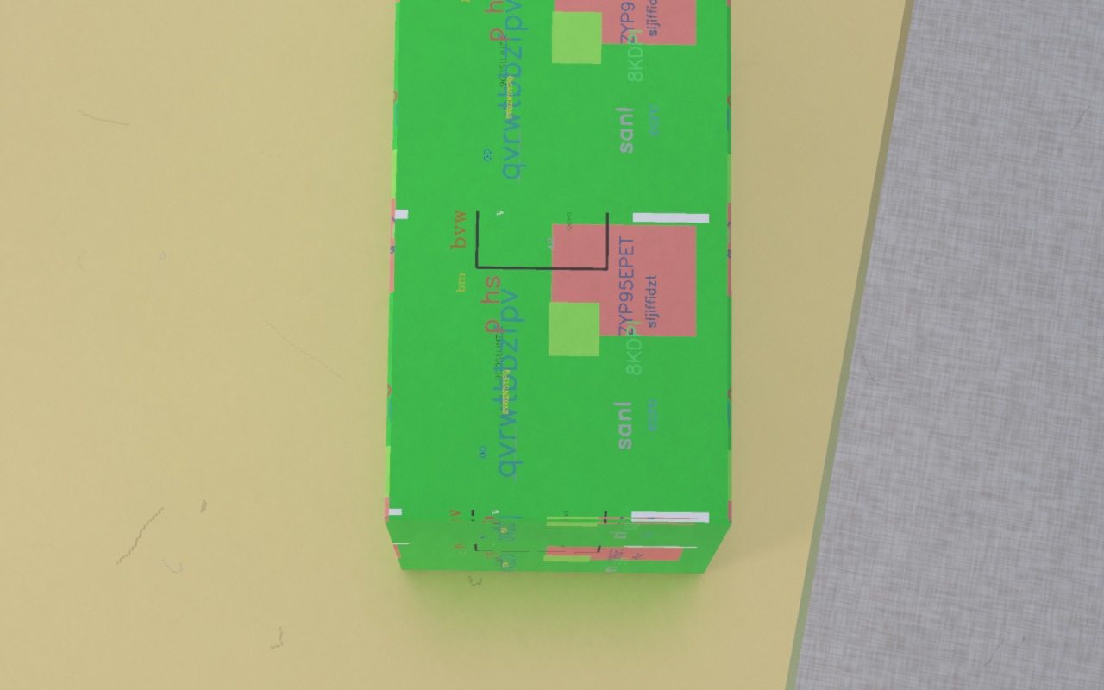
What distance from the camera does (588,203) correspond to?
1.701 feet

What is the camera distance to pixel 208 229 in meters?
0.599

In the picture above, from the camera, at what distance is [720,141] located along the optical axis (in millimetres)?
521

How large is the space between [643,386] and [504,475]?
0.030m

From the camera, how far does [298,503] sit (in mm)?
588

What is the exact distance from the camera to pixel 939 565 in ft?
4.605

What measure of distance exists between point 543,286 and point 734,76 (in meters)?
0.110

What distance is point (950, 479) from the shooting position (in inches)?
55.59

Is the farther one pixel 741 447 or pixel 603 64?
pixel 741 447

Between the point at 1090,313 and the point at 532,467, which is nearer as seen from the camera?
the point at 532,467

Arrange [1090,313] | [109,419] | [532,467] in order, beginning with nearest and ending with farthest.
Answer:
[532,467]
[109,419]
[1090,313]

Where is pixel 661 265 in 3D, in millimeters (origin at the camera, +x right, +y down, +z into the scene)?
(20, -14, 516)

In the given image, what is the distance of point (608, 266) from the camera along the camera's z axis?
51.6 cm

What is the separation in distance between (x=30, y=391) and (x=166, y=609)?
54mm

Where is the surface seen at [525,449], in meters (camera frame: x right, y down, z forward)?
(-0.005, 0.019, 0.509)

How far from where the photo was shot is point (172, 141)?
1.976 feet

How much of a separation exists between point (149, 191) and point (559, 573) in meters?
0.118

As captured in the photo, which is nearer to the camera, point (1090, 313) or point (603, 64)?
point (603, 64)

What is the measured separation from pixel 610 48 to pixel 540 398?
0.219 feet

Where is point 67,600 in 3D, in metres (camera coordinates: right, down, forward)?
(-0.099, 0.052, 0.583)

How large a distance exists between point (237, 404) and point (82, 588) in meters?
0.049

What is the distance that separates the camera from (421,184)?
20.42 inches

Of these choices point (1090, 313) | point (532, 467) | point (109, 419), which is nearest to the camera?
point (532, 467)
